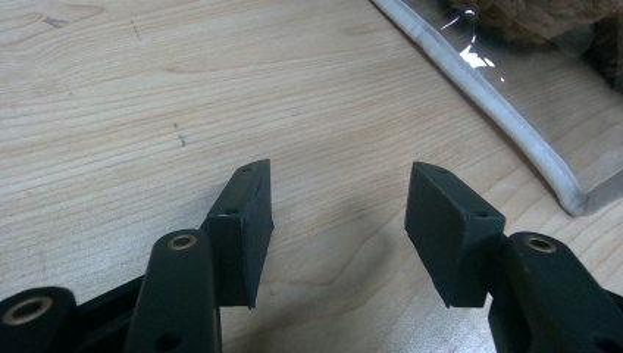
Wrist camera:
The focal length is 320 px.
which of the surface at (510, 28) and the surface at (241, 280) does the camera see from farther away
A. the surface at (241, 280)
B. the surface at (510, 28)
B
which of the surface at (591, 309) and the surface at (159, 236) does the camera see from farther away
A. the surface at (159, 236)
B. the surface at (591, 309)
A
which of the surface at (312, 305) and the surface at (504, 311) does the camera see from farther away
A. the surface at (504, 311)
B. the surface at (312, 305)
B
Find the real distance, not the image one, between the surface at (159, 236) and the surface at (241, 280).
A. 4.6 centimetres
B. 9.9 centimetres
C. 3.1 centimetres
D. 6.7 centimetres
A
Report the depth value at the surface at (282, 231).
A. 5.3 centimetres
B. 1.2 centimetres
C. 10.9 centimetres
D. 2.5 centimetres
C
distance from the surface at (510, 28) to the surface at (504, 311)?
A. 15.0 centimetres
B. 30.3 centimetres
A
